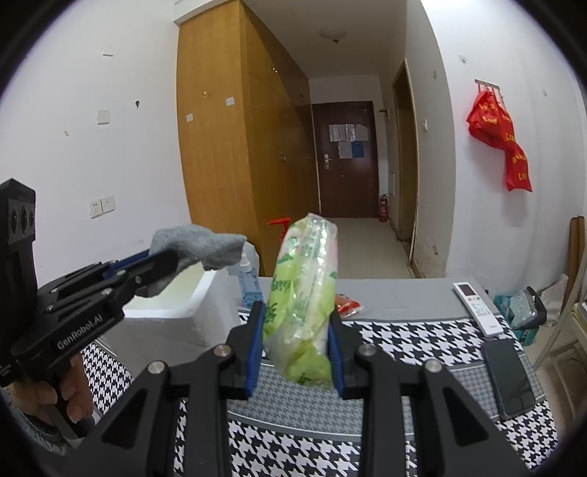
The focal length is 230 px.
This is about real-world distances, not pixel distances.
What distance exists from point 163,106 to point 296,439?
6.150 feet

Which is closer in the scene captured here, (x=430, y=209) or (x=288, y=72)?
(x=430, y=209)

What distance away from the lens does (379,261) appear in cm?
226.5

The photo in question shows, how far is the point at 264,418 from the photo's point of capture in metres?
0.24

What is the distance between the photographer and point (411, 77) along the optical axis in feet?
4.33

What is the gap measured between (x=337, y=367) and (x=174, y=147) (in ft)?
5.91

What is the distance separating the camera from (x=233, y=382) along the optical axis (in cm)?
6.5

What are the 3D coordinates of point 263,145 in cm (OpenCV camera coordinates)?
(-23.2, -79.4, 158.2)

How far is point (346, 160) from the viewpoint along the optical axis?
351.8 cm

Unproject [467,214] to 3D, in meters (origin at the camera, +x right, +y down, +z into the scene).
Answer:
(1.026, -0.208, 1.023)

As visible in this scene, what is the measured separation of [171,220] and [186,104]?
90.6 cm

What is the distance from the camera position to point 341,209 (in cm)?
386.5

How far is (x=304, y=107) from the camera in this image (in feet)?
9.30

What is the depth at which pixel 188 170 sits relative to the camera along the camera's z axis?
4.961 feet

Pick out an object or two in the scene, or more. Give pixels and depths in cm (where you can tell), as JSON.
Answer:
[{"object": "small blue bottle", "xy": [249, 282], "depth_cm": 47.5}, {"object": "houndstooth tablecloth", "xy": [403, 345], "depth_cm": 33.2}, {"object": "remote", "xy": [475, 308], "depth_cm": 34.3}, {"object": "dark phone", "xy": [507, 378]}, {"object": "red packet", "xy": [347, 304], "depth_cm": 42.6}, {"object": "sock", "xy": [198, 243], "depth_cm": 16.0}]

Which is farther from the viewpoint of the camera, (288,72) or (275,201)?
(288,72)

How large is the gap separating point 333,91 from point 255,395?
410.3 cm

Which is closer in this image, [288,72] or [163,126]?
[163,126]
